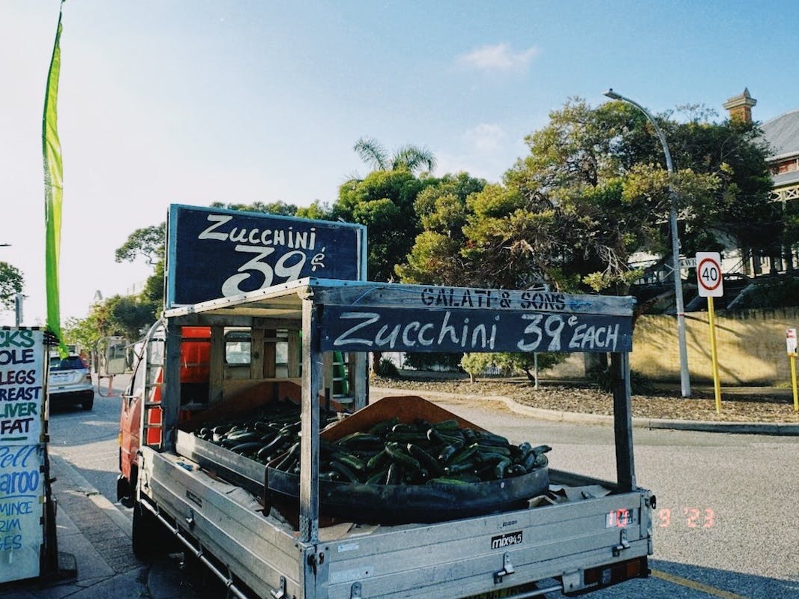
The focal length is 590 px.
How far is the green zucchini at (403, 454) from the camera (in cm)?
339.1
